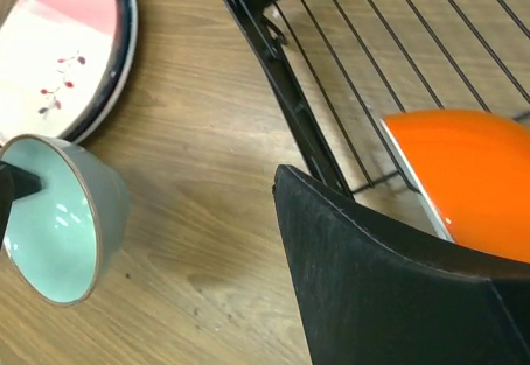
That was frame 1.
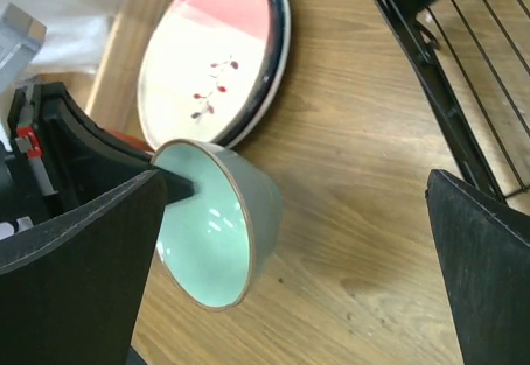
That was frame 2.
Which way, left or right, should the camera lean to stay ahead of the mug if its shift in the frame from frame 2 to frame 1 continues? left
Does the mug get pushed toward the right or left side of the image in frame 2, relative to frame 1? right
